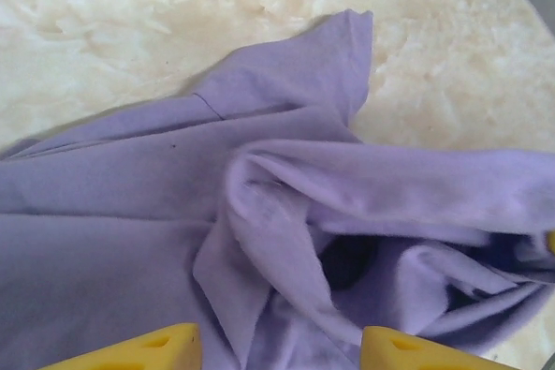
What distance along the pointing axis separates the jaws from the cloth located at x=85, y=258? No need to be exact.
That'd be 61 mm.
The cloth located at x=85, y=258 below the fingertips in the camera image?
No.
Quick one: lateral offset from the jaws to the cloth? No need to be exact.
Just about 84 mm left.
